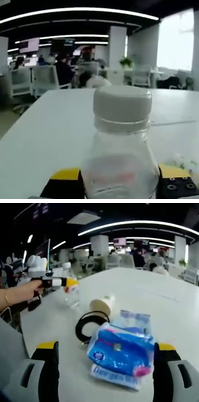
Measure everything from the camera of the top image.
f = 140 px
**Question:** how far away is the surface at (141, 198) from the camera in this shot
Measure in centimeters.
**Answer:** 6.5

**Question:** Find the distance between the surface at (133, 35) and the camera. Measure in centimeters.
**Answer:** 587.1

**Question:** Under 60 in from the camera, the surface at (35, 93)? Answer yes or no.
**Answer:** No

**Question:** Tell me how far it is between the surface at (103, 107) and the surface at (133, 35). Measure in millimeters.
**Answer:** 6781

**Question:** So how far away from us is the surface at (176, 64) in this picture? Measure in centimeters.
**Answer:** 324.6

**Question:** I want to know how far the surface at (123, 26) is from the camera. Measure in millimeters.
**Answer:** 5246

